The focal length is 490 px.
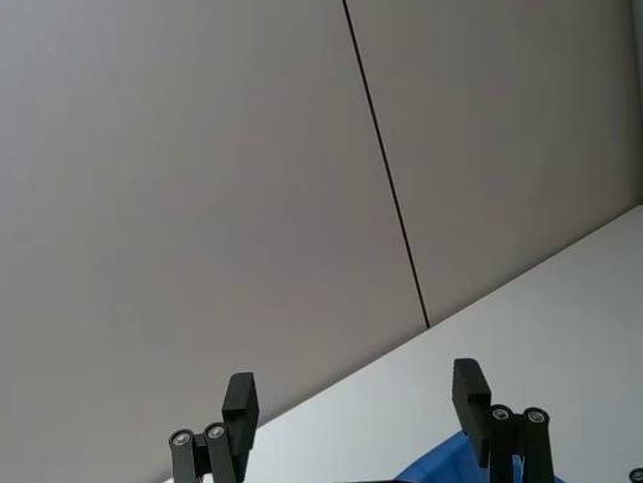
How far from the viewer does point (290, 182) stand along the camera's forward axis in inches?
19.92

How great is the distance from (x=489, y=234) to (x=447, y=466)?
0.36 metres

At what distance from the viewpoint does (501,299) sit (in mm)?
620

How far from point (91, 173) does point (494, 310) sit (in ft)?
1.55

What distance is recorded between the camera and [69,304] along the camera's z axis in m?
0.44

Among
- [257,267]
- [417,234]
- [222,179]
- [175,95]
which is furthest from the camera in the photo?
[417,234]

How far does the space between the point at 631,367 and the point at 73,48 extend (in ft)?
1.89

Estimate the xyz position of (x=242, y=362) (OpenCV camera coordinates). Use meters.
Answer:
(-0.084, 0.128, 0.524)

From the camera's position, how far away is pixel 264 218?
50.2 centimetres

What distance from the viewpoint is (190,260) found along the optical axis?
479 millimetres

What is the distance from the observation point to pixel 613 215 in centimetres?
73.2

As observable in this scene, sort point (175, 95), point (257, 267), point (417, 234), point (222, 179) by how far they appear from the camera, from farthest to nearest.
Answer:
point (417, 234)
point (257, 267)
point (222, 179)
point (175, 95)

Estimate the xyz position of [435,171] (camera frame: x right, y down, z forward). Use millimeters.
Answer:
(136, -85, 578)

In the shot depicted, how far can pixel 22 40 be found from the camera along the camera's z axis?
1.262 ft

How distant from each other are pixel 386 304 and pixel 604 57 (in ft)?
1.53

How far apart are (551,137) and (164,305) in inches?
21.00

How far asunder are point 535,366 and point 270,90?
38.4cm

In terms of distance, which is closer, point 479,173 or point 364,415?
point 364,415

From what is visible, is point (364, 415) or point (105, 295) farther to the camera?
point (364, 415)

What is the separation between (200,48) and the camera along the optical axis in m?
0.44

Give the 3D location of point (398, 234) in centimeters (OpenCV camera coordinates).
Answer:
(9.0, -0.9, 57.5)

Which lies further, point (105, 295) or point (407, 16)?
point (407, 16)

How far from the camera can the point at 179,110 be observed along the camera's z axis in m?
0.45
